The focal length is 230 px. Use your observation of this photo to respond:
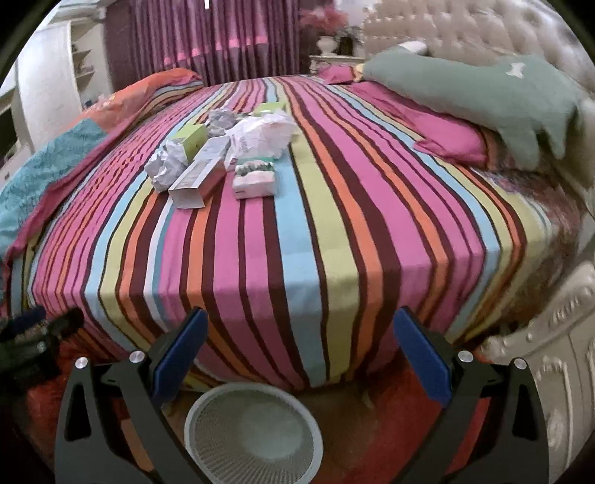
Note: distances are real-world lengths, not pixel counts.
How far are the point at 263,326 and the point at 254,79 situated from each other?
5.105 feet

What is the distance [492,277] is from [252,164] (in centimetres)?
36.8

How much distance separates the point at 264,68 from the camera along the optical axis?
2093 millimetres

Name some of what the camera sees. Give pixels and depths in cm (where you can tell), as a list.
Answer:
- green pillow [483,93]
- striped bed [335,223]: 23.9 cm
- long white carton [199,181]: 25.3 cm
- small white-and-green box [255,181]: 26.0 cm
- crinkled white bag [260,136]: 30.6 cm
- white mesh wastebasket [253,434]

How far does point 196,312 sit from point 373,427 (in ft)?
2.006

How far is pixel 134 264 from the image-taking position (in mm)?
214

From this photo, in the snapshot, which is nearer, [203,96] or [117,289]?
[117,289]

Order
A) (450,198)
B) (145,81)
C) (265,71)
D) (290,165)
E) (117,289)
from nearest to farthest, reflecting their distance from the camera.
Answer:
(117,289) → (450,198) → (290,165) → (145,81) → (265,71)

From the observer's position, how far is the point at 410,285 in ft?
0.704

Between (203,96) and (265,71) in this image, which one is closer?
(203,96)

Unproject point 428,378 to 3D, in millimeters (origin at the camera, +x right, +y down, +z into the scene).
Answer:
(49, 52, 68)

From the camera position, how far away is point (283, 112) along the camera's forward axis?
0.311 meters

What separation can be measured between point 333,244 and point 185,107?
909mm

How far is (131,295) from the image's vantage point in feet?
0.640

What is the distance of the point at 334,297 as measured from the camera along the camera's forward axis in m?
0.209

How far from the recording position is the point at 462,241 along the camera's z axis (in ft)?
0.726

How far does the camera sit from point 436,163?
0.338 m

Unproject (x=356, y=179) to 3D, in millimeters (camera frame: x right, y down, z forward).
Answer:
(73, -88, 295)
